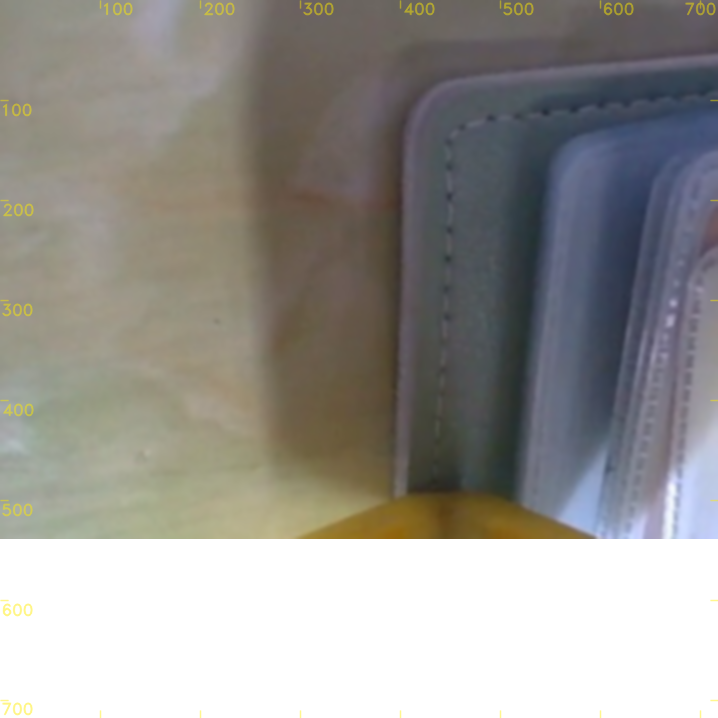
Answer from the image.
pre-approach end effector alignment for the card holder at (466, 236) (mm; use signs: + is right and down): (2, -31)
